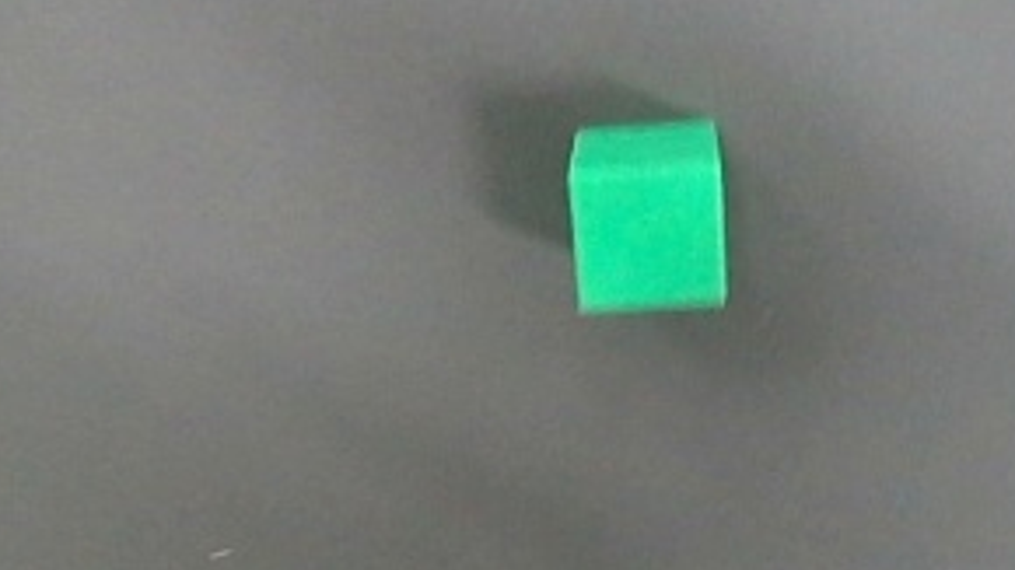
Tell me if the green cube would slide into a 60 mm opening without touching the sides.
Yes.

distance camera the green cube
313 mm.

